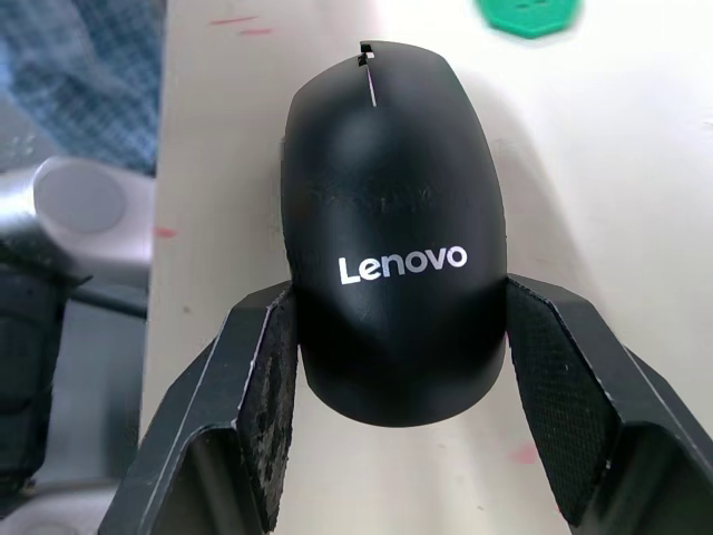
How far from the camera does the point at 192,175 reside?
0.586ft

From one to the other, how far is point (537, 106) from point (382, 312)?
138 millimetres

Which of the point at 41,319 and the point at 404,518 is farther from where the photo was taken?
the point at 41,319

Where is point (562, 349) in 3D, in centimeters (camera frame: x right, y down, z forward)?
(3.2, 1.3, 6.9)

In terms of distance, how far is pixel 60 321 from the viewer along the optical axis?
282 millimetres

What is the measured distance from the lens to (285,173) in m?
0.112

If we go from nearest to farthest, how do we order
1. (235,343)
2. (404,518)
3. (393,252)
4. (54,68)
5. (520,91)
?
(235,343) < (393,252) < (404,518) < (520,91) < (54,68)

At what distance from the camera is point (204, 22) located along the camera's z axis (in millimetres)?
212

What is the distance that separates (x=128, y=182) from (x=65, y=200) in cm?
6.1

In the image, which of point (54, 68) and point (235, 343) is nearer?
point (235, 343)

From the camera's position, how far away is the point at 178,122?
18.9 cm

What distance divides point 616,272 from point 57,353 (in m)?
0.314

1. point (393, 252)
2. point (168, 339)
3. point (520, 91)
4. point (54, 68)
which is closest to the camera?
point (393, 252)

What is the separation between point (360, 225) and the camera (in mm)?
91

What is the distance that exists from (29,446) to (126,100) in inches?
21.88

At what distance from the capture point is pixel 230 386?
6.0cm

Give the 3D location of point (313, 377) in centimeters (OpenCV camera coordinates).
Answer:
(-1.0, 2.5, 9.8)

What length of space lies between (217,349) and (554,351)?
0.177 ft

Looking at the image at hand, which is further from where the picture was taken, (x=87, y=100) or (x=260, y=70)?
(x=87, y=100)

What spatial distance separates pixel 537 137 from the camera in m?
0.174

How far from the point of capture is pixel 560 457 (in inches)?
2.74

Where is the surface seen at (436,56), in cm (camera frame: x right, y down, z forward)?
(2.2, -6.0, 12.5)

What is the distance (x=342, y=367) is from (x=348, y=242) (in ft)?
0.085
